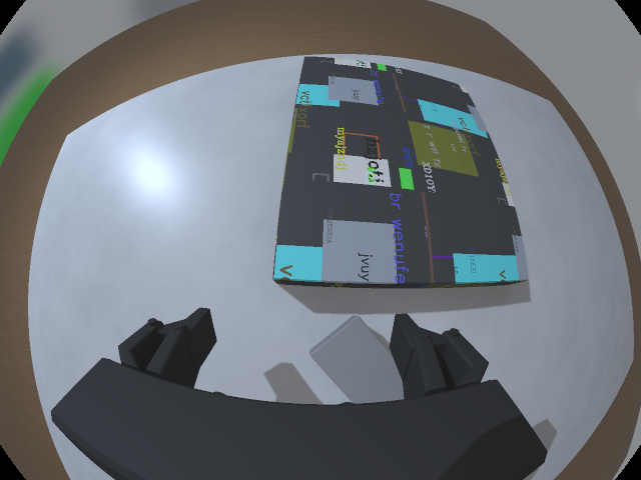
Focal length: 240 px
**What's the left-right separation from the fingertips to the block at [359, 363]? Report lengths in cm.**
3.1 cm right.

**How far does the block at [359, 363] lie from the point of view of this shot? Report lengths in cm.**
11.9 cm.

**Work out how far the gripper fingertips are from the box at [392, 185]. Report lengths in cm.**
10.8 cm.

**Still short of pixel [560, 259] after the jaws advance 10 cm straight ahead?**
No.

**Which direction and how far sideways to align the fingertips with pixel [382, 352]? Report lengths in cm.**
4.5 cm right.

**tool tip to pixel [510, 324], distance please
Report lengths in cm.**
17.6 cm.

